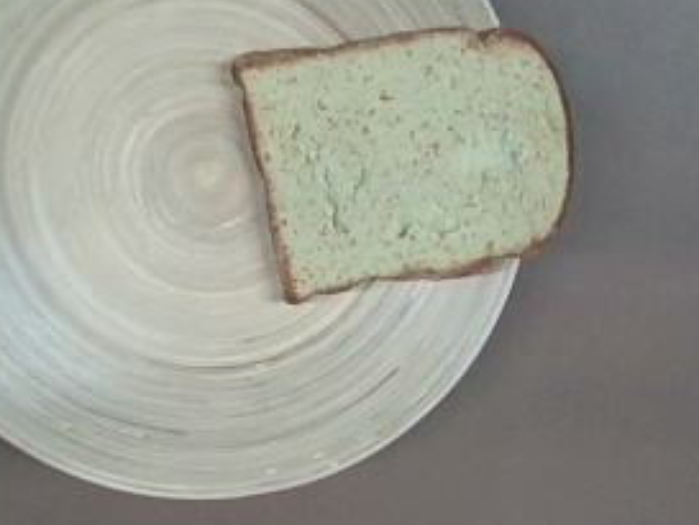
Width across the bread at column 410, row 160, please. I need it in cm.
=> The bread at column 410, row 160: about 14.2 centimetres.
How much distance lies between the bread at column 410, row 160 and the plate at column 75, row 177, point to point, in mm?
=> Around 157 millimetres.
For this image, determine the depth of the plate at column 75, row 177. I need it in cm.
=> About 46.3 centimetres from the camera.
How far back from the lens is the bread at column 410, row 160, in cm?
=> Looks like 45.0 centimetres.
